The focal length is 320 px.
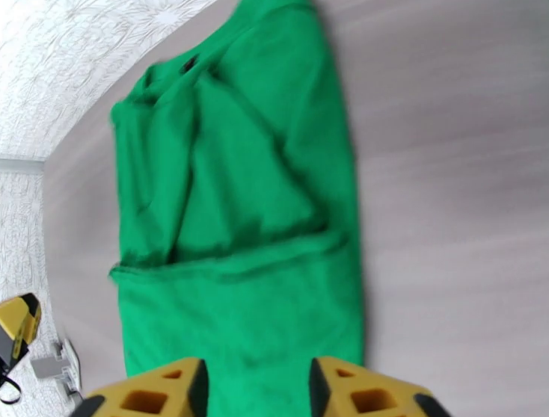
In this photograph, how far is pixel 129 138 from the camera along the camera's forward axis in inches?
11.73

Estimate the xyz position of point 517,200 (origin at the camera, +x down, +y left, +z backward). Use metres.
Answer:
(-0.005, -0.123, -0.120)

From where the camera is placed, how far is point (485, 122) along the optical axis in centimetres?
13.0

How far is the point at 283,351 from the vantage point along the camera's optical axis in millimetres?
187

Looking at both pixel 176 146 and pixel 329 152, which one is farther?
pixel 176 146

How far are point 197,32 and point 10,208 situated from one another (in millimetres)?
672

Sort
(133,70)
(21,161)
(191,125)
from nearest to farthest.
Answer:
1. (191,125)
2. (133,70)
3. (21,161)

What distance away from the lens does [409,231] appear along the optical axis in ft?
0.51

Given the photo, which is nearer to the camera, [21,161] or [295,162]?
[295,162]

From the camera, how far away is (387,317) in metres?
0.16

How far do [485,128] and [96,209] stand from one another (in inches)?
16.79

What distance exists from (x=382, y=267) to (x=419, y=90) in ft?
0.33

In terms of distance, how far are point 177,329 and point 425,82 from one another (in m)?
0.27

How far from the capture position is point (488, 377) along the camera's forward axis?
12.0 cm

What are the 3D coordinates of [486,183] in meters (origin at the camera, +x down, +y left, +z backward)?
(-0.013, -0.108, -0.131)

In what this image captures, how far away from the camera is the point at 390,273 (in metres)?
0.16

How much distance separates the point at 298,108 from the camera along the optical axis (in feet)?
0.59

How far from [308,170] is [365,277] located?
0.07 m

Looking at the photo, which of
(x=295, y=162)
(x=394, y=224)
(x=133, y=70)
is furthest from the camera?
(x=133, y=70)

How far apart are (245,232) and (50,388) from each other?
789 mm

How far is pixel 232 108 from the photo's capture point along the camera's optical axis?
20.7 cm

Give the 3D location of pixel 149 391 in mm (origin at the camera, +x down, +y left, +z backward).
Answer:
(46, 32, -65)

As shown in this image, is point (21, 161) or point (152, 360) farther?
point (21, 161)
